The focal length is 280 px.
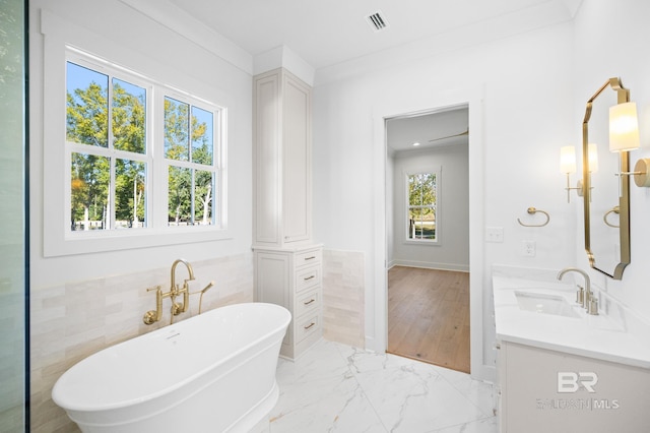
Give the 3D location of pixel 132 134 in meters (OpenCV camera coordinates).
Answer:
(-1.34, -0.57, 1.97)

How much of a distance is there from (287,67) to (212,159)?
3.66ft

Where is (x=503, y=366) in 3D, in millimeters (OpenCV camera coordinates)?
(740, 622, 1177)

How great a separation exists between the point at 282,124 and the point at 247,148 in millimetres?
430

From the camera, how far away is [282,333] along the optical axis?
1950 mm

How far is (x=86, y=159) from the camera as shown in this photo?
5.71 ft

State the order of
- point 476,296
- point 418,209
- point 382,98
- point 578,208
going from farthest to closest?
point 418,209 > point 382,98 > point 476,296 > point 578,208

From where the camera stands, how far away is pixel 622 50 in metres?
1.33

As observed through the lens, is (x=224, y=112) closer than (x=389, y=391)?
No

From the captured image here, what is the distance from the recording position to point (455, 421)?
5.86 feet

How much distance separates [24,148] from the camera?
97cm

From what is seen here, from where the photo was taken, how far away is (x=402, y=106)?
8.44 feet

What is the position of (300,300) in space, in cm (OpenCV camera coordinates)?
(-23, 79, 266)

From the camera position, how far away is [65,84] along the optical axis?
1.58m

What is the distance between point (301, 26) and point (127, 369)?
2679mm

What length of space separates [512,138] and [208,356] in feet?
8.99

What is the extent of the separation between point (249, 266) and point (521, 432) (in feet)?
7.37

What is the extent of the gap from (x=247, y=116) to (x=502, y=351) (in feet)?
8.73

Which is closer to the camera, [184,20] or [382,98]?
[184,20]

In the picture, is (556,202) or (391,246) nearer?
(556,202)

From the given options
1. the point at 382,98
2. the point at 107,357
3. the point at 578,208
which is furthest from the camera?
the point at 382,98

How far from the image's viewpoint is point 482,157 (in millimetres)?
2227
